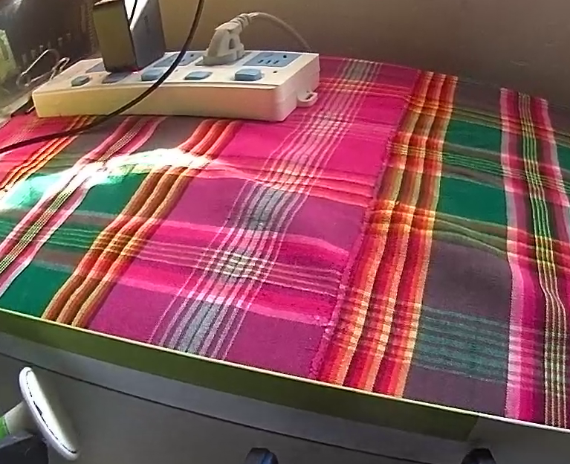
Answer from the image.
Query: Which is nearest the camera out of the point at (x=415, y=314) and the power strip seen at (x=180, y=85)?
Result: point at (x=415, y=314)
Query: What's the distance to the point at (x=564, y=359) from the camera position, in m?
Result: 0.145
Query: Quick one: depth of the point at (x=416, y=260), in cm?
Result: 18.9
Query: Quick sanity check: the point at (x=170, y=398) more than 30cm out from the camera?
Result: No
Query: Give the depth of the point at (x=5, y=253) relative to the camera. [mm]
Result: 228
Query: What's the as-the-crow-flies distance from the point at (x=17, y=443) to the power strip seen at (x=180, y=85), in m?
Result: 0.258
